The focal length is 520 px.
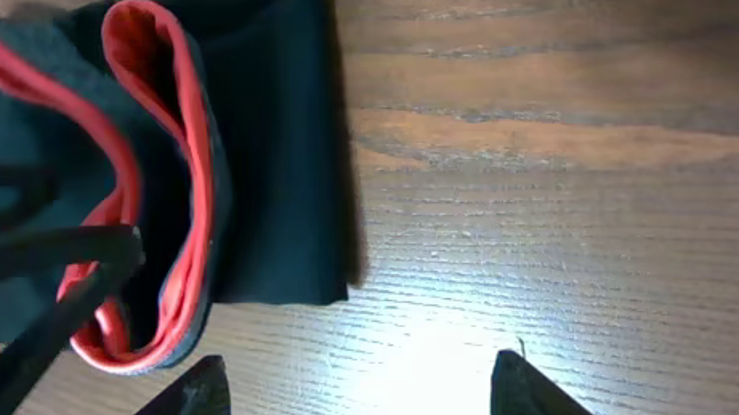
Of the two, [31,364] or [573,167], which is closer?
[31,364]

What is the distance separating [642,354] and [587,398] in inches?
1.09

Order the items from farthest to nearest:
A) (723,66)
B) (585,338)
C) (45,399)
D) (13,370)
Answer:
1. (45,399)
2. (585,338)
3. (723,66)
4. (13,370)

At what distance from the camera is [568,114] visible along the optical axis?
0.673ft

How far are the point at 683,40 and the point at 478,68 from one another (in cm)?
7.4

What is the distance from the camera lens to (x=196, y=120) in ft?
0.667

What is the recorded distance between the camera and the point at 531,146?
0.693ft

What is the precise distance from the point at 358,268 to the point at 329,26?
115 mm

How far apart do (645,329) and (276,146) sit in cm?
17.4

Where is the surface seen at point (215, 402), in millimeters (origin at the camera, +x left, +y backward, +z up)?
(26, -86, -33)

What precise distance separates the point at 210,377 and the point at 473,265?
0.158 meters

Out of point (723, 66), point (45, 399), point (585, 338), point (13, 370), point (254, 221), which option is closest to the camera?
point (13, 370)

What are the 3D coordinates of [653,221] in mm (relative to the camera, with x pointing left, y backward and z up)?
(-106, -196, -5)

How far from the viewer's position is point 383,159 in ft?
0.778

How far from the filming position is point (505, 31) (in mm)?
212

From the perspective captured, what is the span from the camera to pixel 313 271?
0.809 feet

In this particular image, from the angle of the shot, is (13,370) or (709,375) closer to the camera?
(13,370)

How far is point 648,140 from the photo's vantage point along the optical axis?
0.195 metres

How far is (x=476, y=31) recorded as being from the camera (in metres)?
0.217

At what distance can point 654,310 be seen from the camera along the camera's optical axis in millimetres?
198

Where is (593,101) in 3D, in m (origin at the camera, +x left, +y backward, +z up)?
(-0.086, -0.201, 0.041)
